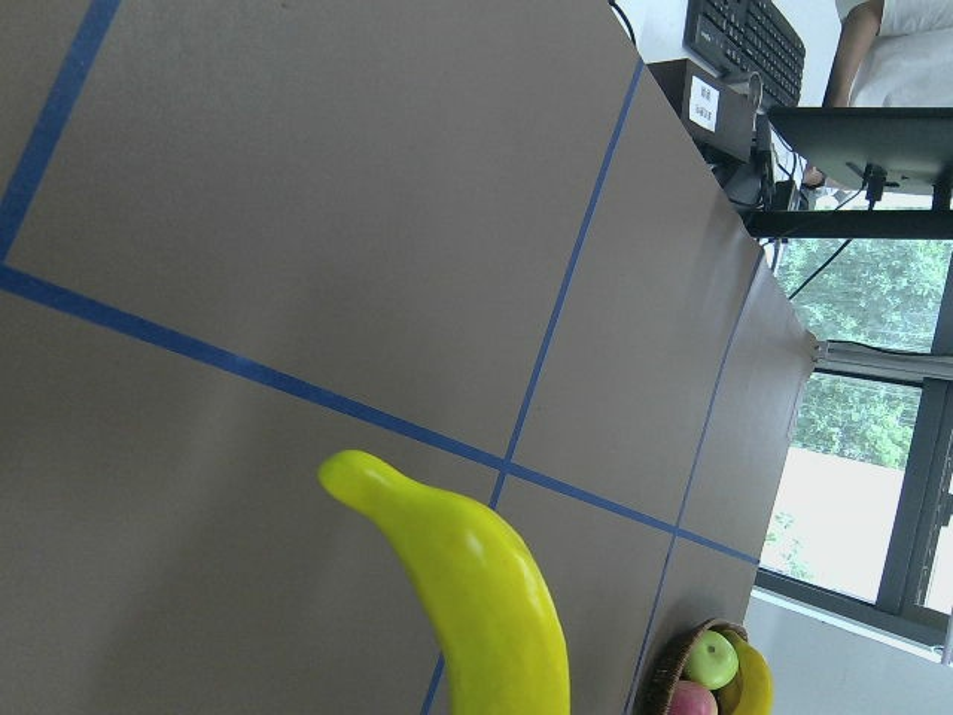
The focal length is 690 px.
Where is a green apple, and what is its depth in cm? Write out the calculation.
Pixel: (712, 659)
Opposite edges: (702, 684), (725, 639)
Apparent span = √((725 - 702)² + (684 - 639)²) = 51 px
Actual span ≈ 6.6 cm
Depth = focal length · actual span / apparent span = 690 · 6.6 / 51 = 89.3 cm
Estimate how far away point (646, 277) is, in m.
0.713
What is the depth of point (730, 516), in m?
1.021
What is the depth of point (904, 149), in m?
0.837
